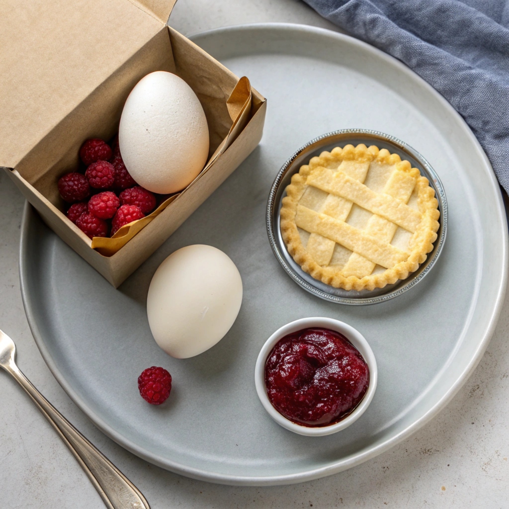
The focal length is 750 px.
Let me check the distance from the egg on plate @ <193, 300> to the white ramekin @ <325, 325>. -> 64 millimeters.
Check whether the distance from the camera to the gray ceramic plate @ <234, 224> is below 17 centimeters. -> Nope.
